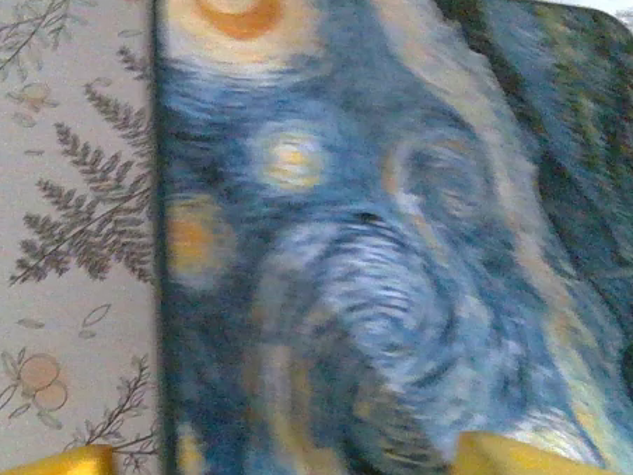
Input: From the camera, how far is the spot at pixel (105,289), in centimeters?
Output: The distance from the camera to the spot at pixel (105,289) is 15.9 centimeters.
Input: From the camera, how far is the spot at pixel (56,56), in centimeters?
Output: The distance from the camera to the spot at pixel (56,56) is 18.2 centimeters.
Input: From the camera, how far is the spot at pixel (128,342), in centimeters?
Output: The distance from the camera to the spot at pixel (128,342) is 15.5 centimeters.
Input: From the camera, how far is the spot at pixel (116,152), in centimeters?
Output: The distance from the camera to the spot at pixel (116,152) is 17.6 centimeters.
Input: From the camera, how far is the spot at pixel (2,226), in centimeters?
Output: The distance from the camera to the spot at pixel (2,226) is 15.6 centimeters.
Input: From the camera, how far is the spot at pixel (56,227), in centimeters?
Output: The distance from the camera to the spot at pixel (56,227) is 16.1 centimeters.
